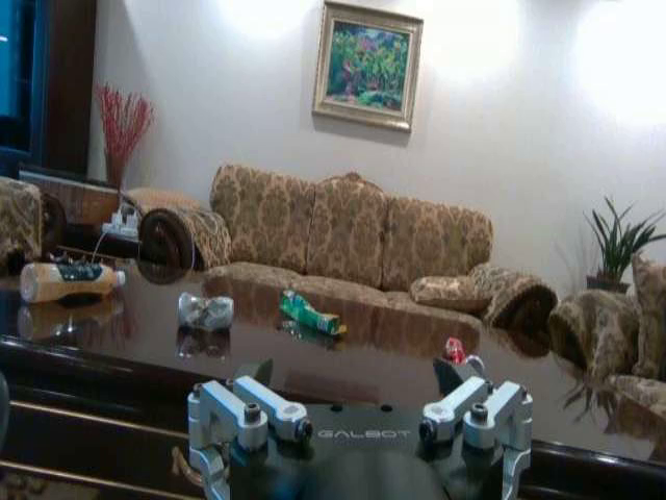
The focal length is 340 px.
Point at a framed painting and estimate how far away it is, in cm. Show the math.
Location: (367, 66)
Edges: (318, 61), (418, 72)
Apparent size = √((418 - 318)² + (72 - 61)²) = 101 px
Actual size ≈ 79.5 cm
Distance = focal length · actual size / apparent size = 340 · 79.5 / 101 = 267.6 cm
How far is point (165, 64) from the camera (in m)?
2.720
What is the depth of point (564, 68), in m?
2.644
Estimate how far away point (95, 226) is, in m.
2.022
